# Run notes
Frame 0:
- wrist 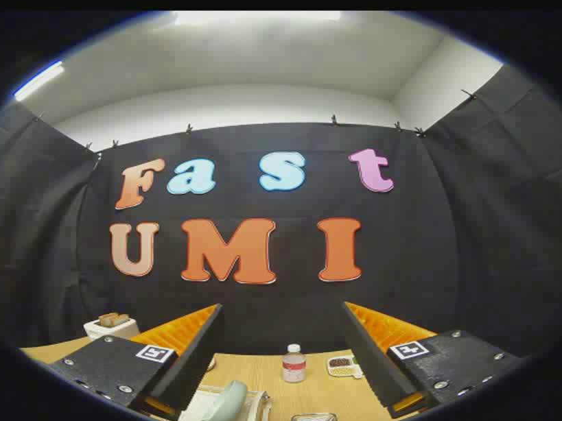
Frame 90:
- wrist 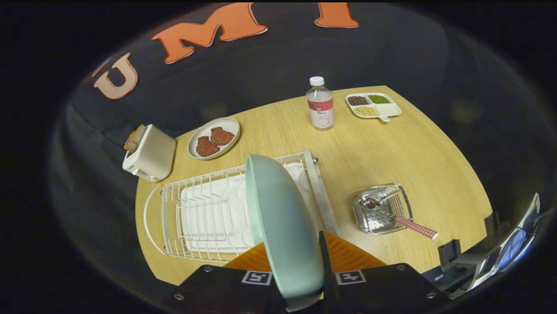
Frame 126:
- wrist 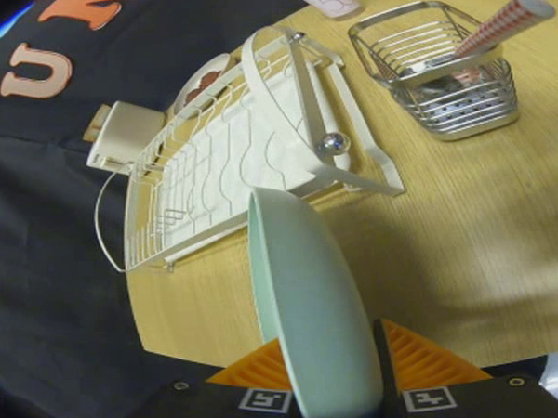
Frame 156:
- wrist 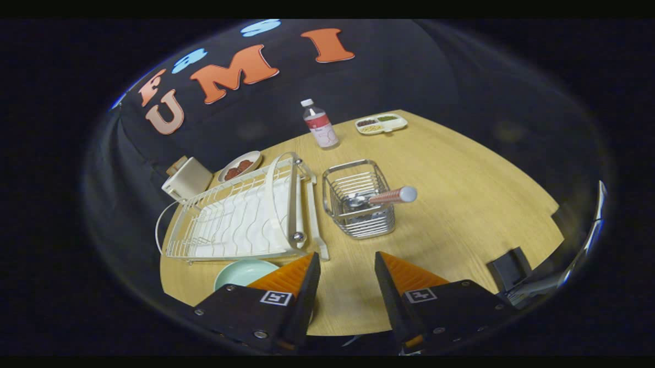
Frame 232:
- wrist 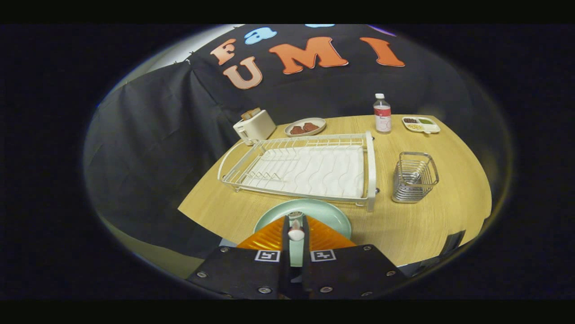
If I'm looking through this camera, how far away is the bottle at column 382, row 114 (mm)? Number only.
386
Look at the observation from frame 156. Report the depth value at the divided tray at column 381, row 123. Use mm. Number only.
509
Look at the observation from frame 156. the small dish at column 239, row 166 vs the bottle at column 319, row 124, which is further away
small dish
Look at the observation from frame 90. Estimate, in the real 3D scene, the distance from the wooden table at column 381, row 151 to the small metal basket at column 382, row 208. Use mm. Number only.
174
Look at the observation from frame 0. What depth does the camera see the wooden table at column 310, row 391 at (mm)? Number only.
435
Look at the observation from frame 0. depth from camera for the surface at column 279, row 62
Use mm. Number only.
1259
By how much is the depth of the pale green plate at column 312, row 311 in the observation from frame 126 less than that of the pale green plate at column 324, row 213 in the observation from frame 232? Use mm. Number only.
213
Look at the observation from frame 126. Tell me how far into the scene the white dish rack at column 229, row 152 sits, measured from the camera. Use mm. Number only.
429
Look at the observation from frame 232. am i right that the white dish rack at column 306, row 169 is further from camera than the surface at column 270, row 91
no
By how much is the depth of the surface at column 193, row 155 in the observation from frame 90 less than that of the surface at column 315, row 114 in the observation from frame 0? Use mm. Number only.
841
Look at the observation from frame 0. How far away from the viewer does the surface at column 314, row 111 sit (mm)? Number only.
1369
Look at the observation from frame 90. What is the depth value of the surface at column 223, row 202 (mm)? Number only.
412
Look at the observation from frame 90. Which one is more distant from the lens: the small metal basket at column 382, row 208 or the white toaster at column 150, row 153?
white toaster
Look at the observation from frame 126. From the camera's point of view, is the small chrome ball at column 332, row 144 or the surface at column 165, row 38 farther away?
surface at column 165, row 38
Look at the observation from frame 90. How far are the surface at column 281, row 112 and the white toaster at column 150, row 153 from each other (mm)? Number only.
448
